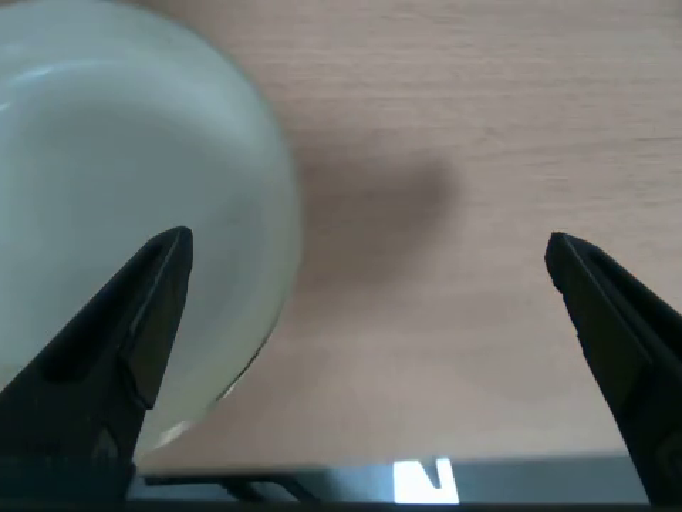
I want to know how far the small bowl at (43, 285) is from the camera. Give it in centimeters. Estimated at 17.0 cm.
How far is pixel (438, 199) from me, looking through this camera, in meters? Its depth is about 0.185 m.
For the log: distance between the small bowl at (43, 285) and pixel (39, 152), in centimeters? I'd say 5.0 cm.
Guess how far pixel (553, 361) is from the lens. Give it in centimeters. 17.9 cm or so.
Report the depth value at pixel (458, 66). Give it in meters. It's roughly 0.192 m from the lens.
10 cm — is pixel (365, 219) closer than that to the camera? No
